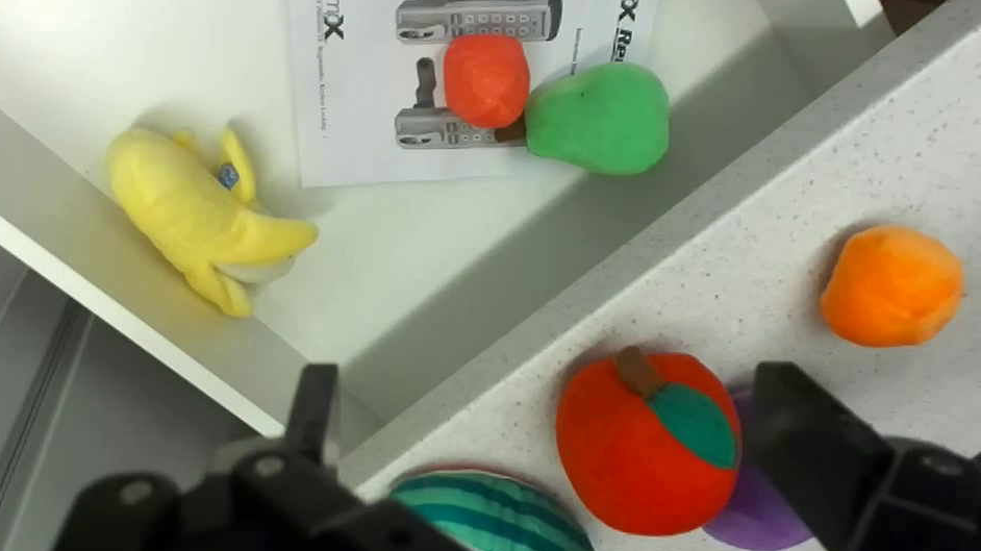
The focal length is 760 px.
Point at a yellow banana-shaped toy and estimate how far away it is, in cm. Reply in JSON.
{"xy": [212, 208], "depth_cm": 42.7}
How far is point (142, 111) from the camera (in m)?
0.444
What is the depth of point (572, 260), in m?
0.518
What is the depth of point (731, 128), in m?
0.487
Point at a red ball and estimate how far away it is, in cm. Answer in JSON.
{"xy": [487, 78], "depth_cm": 41.3}
